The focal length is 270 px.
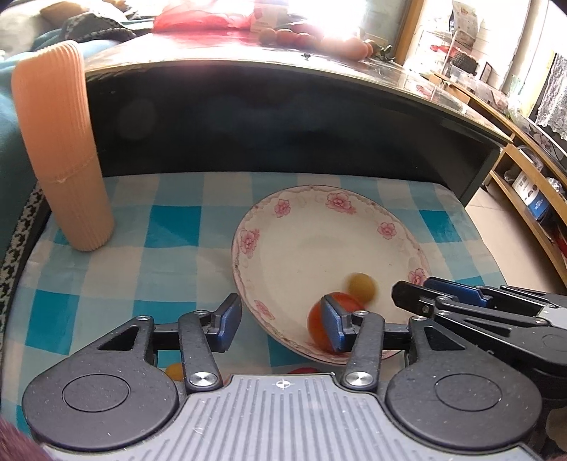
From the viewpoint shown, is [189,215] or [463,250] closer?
[189,215]

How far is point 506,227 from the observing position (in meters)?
0.923

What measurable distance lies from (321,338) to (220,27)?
26.95 inches

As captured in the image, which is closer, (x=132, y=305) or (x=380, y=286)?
(x=132, y=305)

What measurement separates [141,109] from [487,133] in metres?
0.457

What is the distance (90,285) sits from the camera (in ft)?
0.632

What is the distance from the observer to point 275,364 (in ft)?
0.619

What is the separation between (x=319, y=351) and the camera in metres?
0.174

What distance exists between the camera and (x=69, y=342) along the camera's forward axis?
15.4cm

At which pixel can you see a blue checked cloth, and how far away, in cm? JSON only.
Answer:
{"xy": [170, 227], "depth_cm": 25.3}

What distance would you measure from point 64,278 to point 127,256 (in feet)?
0.236

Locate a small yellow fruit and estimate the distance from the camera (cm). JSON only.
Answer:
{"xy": [361, 286], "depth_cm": 22.9}

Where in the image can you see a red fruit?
(321, 326)

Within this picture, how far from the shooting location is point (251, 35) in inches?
15.97

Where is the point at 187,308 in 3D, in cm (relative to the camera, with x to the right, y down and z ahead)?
(-7.9, 5.7, 20.4)

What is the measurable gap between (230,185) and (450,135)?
312 mm

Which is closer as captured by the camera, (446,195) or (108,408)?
(108,408)

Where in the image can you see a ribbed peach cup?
(60, 153)

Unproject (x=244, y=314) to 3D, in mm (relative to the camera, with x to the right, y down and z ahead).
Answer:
(-31, 61, 211)

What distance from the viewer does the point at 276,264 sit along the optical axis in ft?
0.780

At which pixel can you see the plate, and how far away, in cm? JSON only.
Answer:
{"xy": [305, 216], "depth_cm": 27.4}

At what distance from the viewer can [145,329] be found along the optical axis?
83 millimetres
